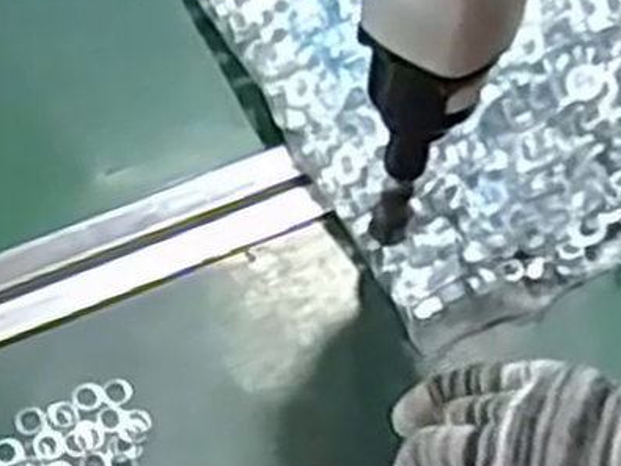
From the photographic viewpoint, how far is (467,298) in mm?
546

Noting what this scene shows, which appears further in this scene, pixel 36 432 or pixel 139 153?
pixel 139 153

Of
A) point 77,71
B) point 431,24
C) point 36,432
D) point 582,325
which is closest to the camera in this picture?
point 431,24

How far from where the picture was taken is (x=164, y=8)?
63.5cm

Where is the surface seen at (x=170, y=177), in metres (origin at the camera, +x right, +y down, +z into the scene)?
(-0.064, -0.025, 0.568)

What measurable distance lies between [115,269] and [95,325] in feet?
0.088

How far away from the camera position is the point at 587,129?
0.577 meters

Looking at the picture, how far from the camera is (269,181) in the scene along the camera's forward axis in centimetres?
57.4

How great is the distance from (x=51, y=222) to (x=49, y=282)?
0.030 m

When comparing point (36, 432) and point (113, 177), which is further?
point (113, 177)

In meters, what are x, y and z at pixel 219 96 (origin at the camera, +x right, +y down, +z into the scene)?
(-0.044, -0.065, 0.603)

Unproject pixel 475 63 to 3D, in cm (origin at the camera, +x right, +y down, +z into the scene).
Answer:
(5.5, -5.7, 43.4)

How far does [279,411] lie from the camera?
0.518m

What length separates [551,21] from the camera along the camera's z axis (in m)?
0.587

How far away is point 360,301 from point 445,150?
0.247ft

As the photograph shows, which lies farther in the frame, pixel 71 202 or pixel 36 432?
pixel 71 202

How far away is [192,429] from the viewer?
51.1cm

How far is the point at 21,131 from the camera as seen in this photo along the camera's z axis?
586 mm

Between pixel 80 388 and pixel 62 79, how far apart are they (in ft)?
0.552

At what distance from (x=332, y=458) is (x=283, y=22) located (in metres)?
0.212

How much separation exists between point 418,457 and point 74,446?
0.497ft

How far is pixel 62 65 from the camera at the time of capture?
0.613 meters

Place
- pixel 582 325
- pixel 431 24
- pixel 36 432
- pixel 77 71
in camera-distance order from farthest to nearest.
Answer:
pixel 77 71 → pixel 582 325 → pixel 36 432 → pixel 431 24
